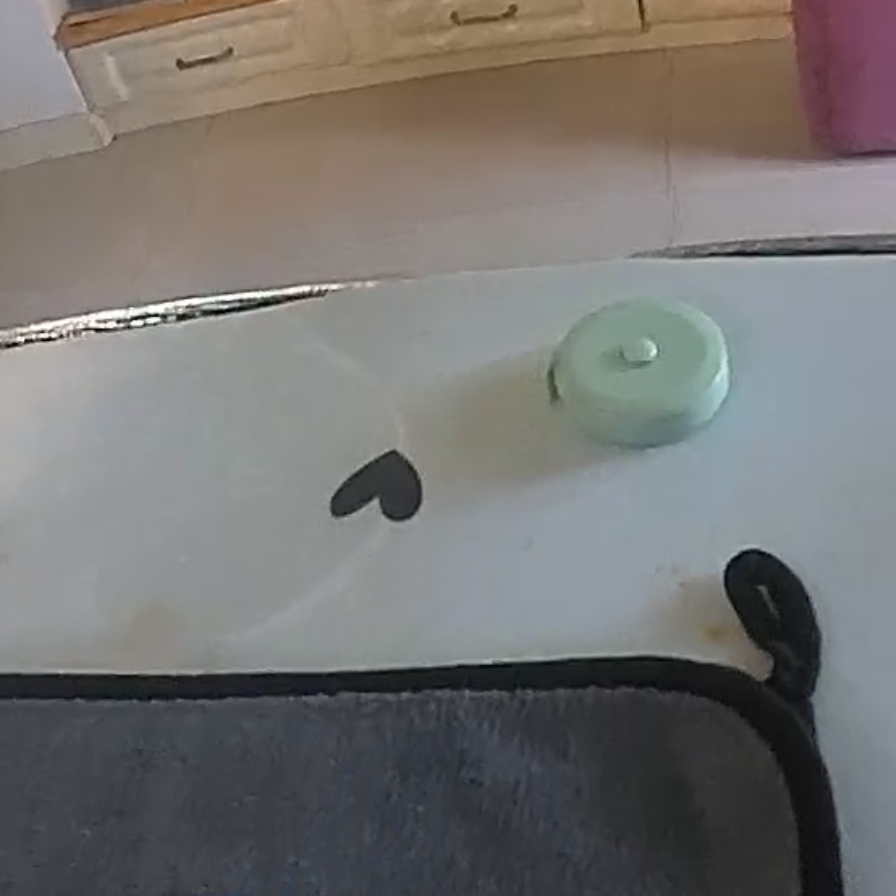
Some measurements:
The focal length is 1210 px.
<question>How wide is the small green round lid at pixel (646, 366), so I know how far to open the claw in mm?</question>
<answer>Looks like 51 millimetres.</answer>
